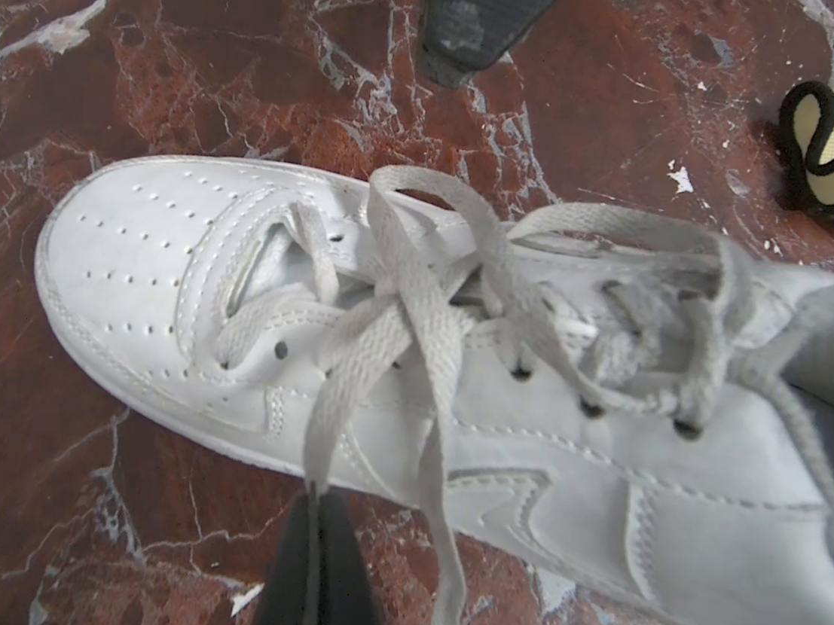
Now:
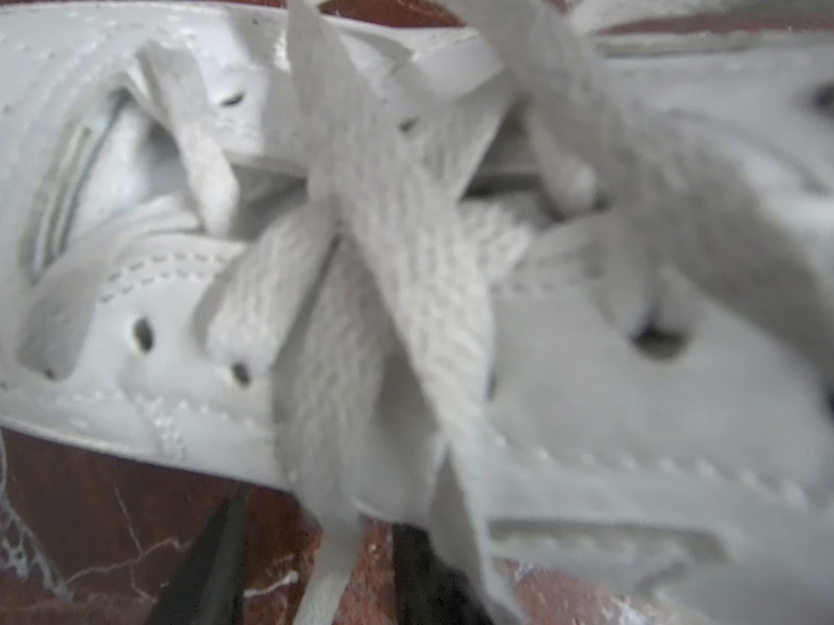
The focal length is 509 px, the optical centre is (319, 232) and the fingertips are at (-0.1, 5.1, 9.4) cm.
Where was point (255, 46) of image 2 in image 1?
[347, 207]
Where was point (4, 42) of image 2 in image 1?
[205, 182]
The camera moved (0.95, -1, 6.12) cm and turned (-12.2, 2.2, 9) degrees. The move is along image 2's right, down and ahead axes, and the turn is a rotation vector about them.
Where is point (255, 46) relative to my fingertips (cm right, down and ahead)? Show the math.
Match in image 1: (347, 207)
Lens distortion: small
With the camera's turn undone = (347, 207) rotated by (12.2, -2.2, -9) degrees = (315, 93)
Parallax in x = 315 - 255 = 60 px
Pixels from centre = 315 - 319 = -4 px
Depth = (focal length · move right - pixels from centre · move ahead) / parallax = (509 · 0.95 - (-4) · 6.12) / 60 = (483.55 - (-24.48)) / 60 = 508.03 / 60 = 8.5 cm
Right of the camera ≈ -1.1 cm
Down from the camera ≈ -2.9 cm
From the fingertips = (right, down, depth) - fingertips = (-1.1, -2.9, 8.5) - (-0.1, 5.1, 9.4) = (-1.0, -8.0, -0.9) cm
Is that point where the fingertips would close? no
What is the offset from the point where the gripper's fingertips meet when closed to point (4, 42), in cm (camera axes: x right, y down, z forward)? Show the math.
Match in image 1: (205, 182)
Lens distortion: small
With the camera's turn undone = (205, 182) rotated by (12.2, -2.2, -9) degrees = (164, 89)
Parallax in x = 164 - 4 = 160 px
Pixels from centre = 164 - 319 = -155 px
Depth = (focal length · move right - pixels from centre · move ahead) / parallax = (509 · 0.95 - (-155) · 6.12) / 160 = (483.55 - (-948.6)) / 160 = 1432.15 / 160 = 9.0 cm
Right of the camera ≈ -5.6 cm
Down from the camera ≈ -3.1 cm
From the fingertips = (right, down, depth) - fingertips = (-5.6, -3.1, 9.0) - (-0.1, 5.1, 9.4) = (-5.5, -8.2, -0.4) cm
Is that point where the fingertips would close? no
